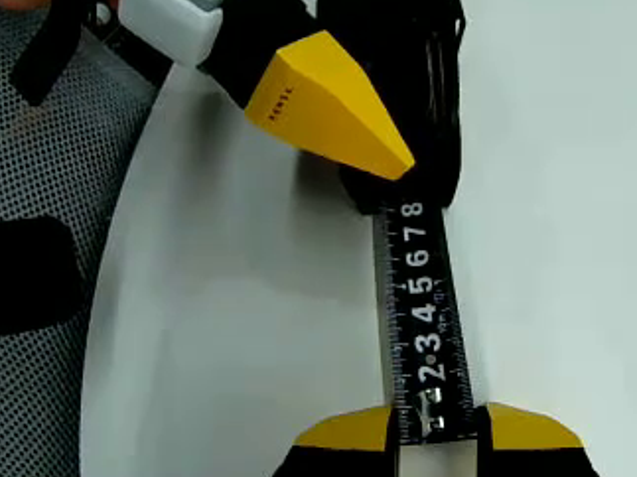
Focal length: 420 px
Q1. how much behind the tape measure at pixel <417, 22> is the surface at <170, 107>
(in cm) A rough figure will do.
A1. Something like 13 cm.

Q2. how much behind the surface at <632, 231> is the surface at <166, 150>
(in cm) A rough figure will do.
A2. Something like 9 cm.

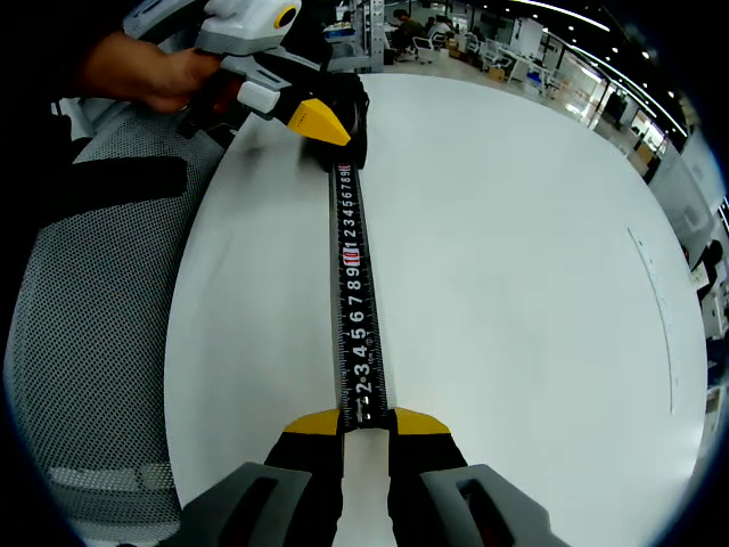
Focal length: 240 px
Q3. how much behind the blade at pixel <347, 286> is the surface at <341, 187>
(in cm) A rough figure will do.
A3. Something like 4 cm.

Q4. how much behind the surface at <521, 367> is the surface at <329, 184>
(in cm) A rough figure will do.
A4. Something like 6 cm.

